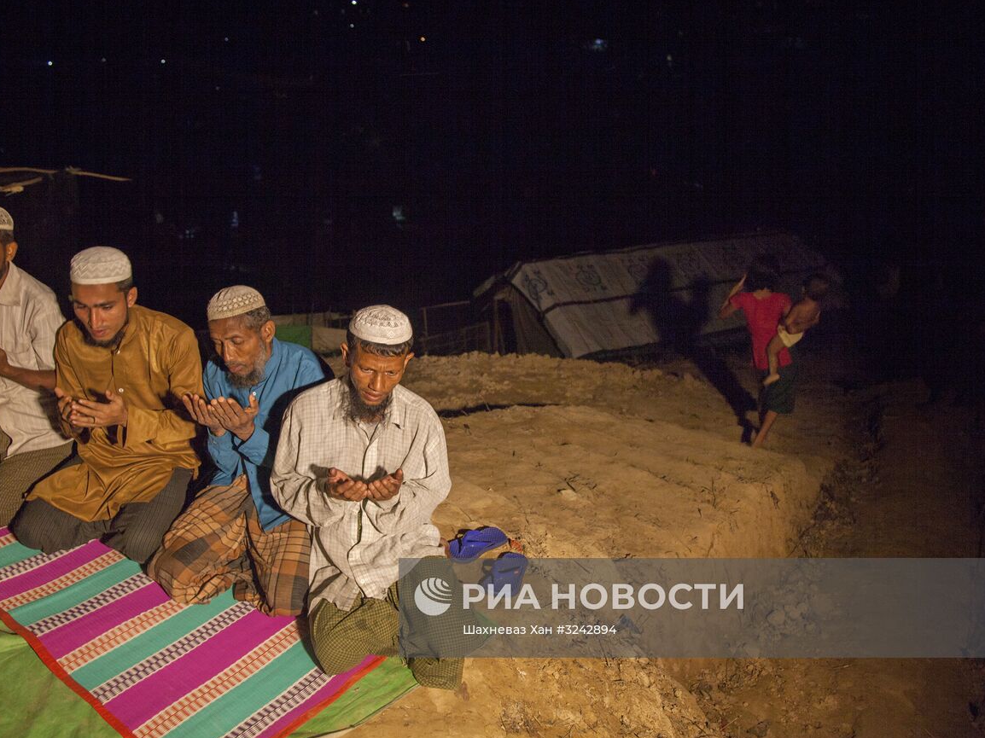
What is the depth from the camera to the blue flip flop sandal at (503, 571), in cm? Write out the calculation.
Edge pixels: (508, 551), (494, 595)
Real size parallel to the image plane: about 24.7 cm
Size in the image = sqrt((508 - 494)^2 + (595 - 551)^2) = 46 px
Focal length: about 690 px
Depth = focal length * real size / size in the image = 690 * 24.7 / 46 = 370.5 cm
